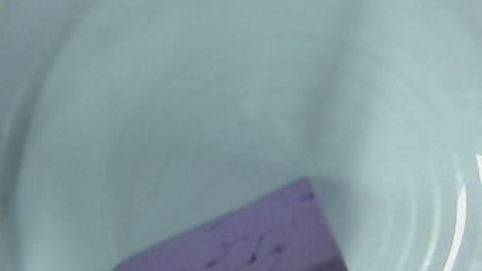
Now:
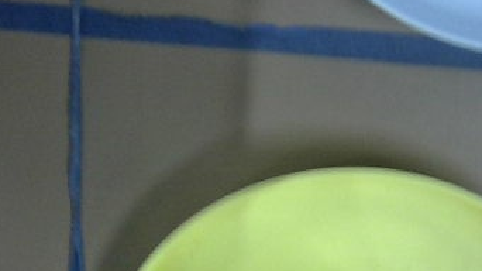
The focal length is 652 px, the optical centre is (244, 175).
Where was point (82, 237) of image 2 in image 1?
out of view
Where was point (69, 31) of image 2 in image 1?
out of view
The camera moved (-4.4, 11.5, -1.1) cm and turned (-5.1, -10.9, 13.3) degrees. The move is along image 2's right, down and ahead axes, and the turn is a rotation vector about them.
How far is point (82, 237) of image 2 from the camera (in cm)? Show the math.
Match in image 1: out of view, so can't triangulate
Depth ≈ 25.8 cm
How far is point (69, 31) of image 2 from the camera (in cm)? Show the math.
Match in image 1: out of view, so can't triangulate
Depth ≈ 23.3 cm
